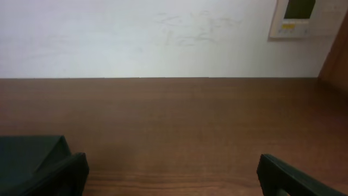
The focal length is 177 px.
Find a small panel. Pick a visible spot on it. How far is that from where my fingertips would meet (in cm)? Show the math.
Where the fingertips would meet: pixel (172, 162), depth ≈ 9.5 cm
Small panel: pixel (304, 17), depth ≈ 51.9 cm
Forward = object depth − fingertip depth = 51.9 − 9.5 = 42.4 cm
Right of the fingertips ≈ 39.3 cm
Down from the fingertips ≈ -27.3 cm
Distance = √(forward² + right² + down²) = √(42.4² + 39.3² + (-27.3)²) = 63.9 cm
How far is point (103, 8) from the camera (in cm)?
52.1
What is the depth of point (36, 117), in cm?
42.0
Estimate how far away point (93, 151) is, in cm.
32.8
